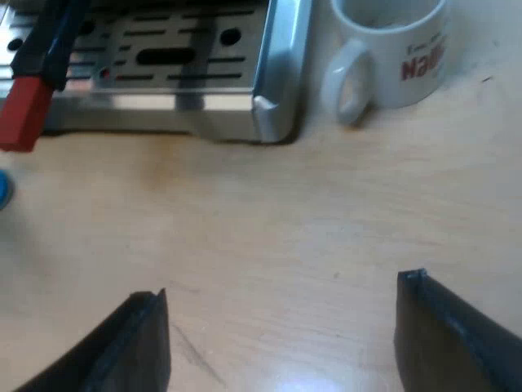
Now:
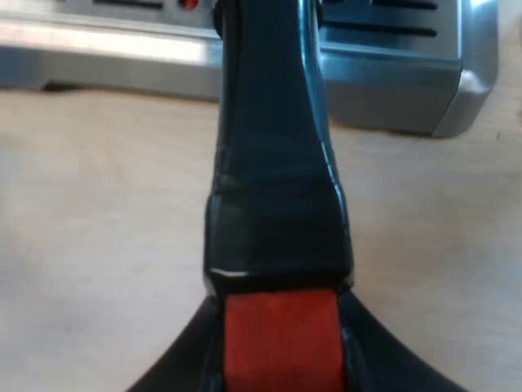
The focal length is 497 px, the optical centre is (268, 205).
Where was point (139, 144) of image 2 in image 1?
[98, 163]
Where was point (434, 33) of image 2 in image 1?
[240, 75]
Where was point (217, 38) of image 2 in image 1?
[120, 93]
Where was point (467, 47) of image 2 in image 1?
[261, 82]
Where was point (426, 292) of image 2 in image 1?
[255, 245]
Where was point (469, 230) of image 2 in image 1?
[291, 204]
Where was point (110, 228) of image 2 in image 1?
[75, 212]
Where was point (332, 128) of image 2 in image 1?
[212, 143]
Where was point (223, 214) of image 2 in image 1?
moved
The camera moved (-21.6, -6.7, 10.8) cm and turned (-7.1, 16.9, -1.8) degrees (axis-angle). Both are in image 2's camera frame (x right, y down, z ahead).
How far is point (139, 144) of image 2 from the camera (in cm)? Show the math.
In image 1: (98, 163)
Lens distortion: small
Without the rotation = (98, 163) rotated by (7.1, -16.9, 1.8) degrees = (-94, 78)
Shift in x = -94 - 139 = -233 px
Pixels from centre = -94 - 268 = -362 px
Depth = (focal length * move right - pixels from centre * move ahead) / shift = (497 * (-21.6) - (-362) * 10.8) / (-233) = (-10735.2 - (-3909.6)) / (-233) = -6825.6 / (-233) = 29.3 cm
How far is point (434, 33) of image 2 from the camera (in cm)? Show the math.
In image 1: (240, 75)
Lens distortion: small
Without the rotation = (240, 75) rotated by (7.1, -16.9, 1.8) degrees = (87, -8)
Shift in x = 87 - 434 = -347 px
Pixels from centre = 87 - 268 = -181 px
Depth = (focal length * move right - pixels from centre * move ahead) / shift = (497 * (-21.6) - (-181) * 10.8) / (-347) = (-10735.2 - (-1954.8)) / (-347) = -8780.4 / (-347) = 25.3 cm
